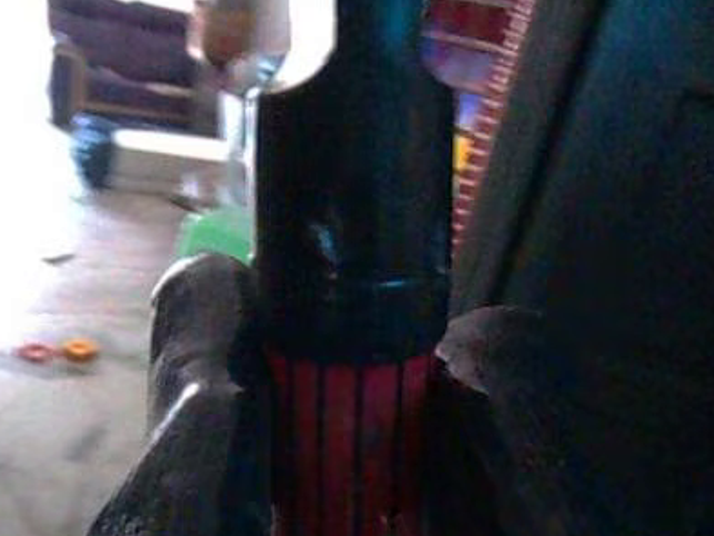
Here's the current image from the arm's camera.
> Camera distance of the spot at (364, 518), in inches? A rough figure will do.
3in
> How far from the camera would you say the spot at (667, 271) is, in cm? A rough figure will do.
94cm
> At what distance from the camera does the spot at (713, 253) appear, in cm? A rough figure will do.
93cm
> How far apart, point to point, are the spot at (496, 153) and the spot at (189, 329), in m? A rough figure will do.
0.85m
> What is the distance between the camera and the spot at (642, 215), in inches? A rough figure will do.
37in
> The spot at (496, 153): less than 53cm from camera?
no
